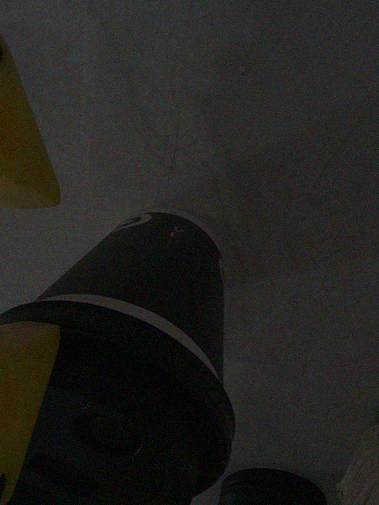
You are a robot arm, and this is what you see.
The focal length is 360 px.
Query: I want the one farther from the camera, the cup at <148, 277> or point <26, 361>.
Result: The cup at <148, 277>
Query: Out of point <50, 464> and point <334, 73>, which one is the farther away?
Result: Point <334, 73>
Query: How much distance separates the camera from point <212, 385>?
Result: About 10.0 cm
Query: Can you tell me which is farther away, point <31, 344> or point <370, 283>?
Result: Point <370, 283>
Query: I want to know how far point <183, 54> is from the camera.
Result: About 15.3 cm
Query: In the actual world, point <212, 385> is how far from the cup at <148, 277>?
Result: About 4.1 cm
